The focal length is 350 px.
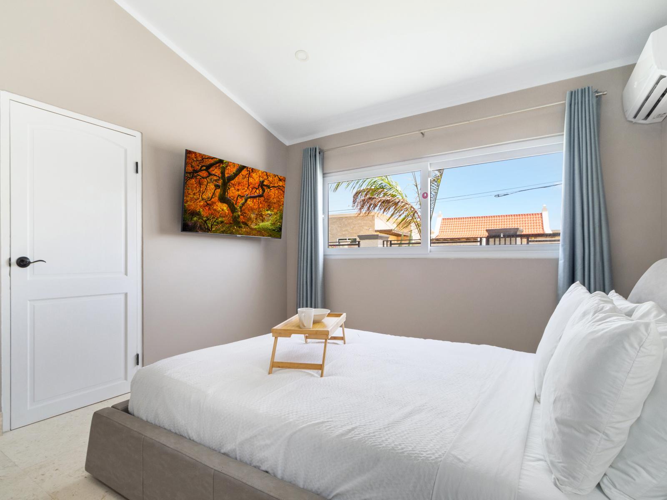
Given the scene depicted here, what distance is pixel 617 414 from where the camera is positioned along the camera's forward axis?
2.59 feet

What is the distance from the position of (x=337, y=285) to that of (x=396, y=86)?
2.05m

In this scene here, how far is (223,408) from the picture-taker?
4.12 ft

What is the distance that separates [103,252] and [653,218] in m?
3.94

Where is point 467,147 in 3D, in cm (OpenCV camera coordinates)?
(119, -91, 314)

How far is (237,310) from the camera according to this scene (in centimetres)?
362

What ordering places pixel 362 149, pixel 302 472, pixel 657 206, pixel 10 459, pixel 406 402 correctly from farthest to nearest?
pixel 362 149, pixel 657 206, pixel 10 459, pixel 406 402, pixel 302 472

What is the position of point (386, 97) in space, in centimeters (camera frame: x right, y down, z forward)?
(50, -143, 333)

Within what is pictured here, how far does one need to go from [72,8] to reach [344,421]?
3167mm

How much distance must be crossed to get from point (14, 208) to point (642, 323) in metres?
3.05

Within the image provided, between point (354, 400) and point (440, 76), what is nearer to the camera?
point (354, 400)

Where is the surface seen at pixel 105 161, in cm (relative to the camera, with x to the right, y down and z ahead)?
(-169, -66, 262)

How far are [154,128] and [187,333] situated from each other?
70.0 inches

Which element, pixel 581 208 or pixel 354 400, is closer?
pixel 354 400

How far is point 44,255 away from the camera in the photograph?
7.65 ft

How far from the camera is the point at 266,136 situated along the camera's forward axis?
3996mm

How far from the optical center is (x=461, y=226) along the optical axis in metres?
3.25

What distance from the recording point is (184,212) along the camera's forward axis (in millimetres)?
2994

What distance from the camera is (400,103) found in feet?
11.1

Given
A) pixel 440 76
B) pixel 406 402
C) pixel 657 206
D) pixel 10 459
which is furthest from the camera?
pixel 440 76

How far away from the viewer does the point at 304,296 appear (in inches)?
153

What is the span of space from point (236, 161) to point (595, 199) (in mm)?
3126

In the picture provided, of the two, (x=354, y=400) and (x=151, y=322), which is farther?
(x=151, y=322)
